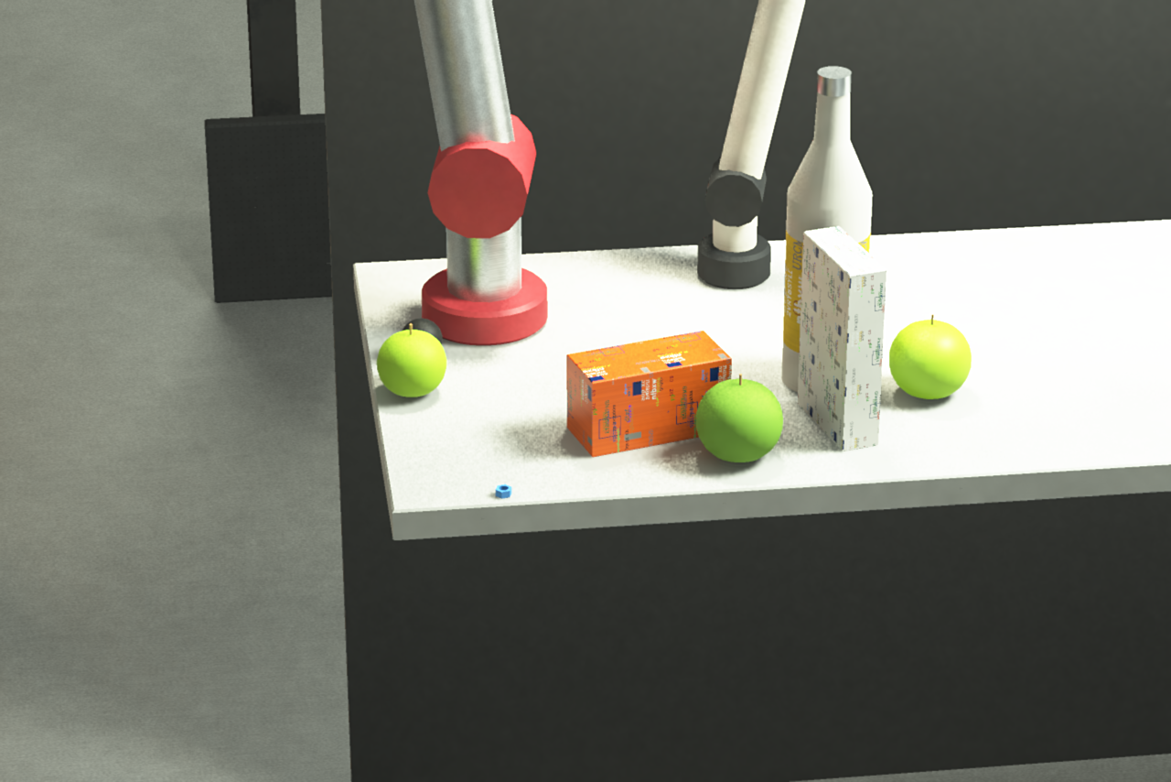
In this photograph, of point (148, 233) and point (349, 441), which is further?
point (148, 233)

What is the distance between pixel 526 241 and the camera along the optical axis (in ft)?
11.319

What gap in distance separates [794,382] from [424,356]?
1.114 ft

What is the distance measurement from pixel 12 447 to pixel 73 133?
1212 mm

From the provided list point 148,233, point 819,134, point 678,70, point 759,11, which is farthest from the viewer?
point 148,233

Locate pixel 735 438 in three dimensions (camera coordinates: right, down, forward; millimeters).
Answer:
(130, 41, 2723)

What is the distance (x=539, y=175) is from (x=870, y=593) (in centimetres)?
67.8

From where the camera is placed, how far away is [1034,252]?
3.163 metres

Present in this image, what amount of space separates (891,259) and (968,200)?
1.245ft

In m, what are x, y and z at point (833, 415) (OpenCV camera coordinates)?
(0.220, 0.021, 2.786)

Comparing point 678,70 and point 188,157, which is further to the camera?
point 188,157

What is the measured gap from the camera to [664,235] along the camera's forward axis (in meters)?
3.469

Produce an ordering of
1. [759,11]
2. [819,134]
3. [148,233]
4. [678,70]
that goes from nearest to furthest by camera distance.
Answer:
[819,134], [759,11], [678,70], [148,233]

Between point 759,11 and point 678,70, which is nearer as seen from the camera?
point 759,11

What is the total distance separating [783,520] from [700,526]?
0.321 ft

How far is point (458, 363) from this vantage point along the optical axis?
2938 mm

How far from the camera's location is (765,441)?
2.732 metres

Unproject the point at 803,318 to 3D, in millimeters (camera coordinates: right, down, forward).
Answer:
(195, -65, 2816)

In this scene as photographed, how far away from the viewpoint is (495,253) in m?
2.954

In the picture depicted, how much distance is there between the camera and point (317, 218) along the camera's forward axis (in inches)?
196.19

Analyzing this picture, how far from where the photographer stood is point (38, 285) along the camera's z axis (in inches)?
200.40

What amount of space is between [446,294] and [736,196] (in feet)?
0.979

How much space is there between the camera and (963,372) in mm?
2844
